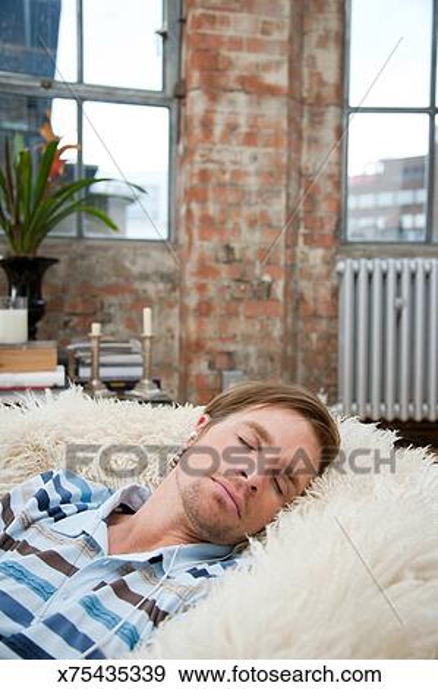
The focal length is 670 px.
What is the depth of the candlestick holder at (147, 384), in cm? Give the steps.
Endpoints: (144, 336), (165, 404)
Physical span ≈ 21.5 cm
Apparent span = sqrt((165 - 144)^2 + (404 - 336)^2) = 71 px
Distance = focal length * physical span / apparent span = 670 * 21.5 / 71 = 202.9 cm
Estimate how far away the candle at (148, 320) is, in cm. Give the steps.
Endpoints: (147, 307), (147, 337)
Physical span ≈ 9.3 cm
Apparent span = 337 - 307 = 30 px
Distance = focal length * physical span / apparent span = 670 * 9.3 / 30 = 207.7 cm
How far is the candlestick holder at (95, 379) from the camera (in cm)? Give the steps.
Endpoints: (91, 333), (104, 397)
Physical span ≈ 19.9 cm
Apparent span = sqrt((104 - 91)^2 + (397 - 333)^2) = 65 px
Distance = focal length * physical span / apparent span = 670 * 19.9 / 65 = 205.1 cm
